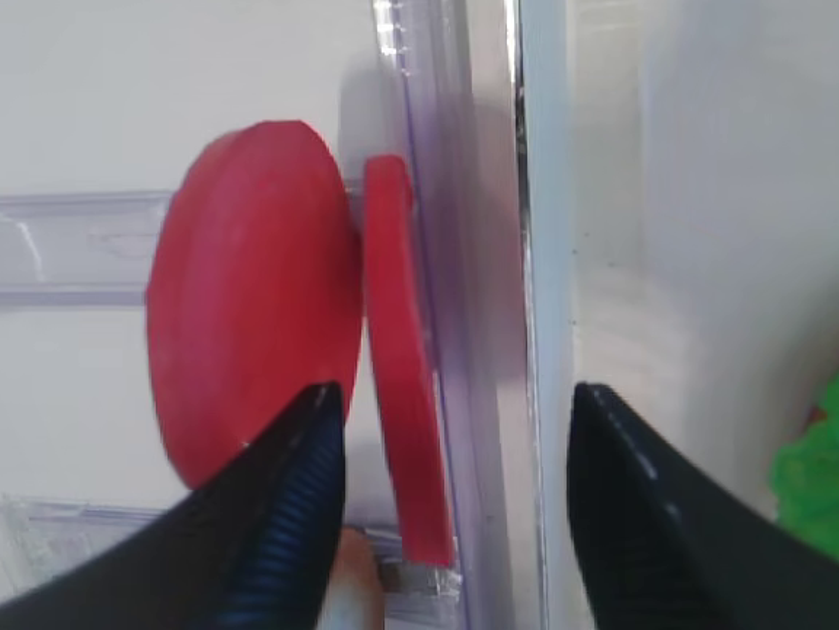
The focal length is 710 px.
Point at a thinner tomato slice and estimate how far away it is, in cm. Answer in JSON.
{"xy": [405, 410], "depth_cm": 11.7}
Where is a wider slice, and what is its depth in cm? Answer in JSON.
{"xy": [254, 324], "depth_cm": 12.8}
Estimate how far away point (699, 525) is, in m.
0.075
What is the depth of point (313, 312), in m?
0.153
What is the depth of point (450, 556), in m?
0.135
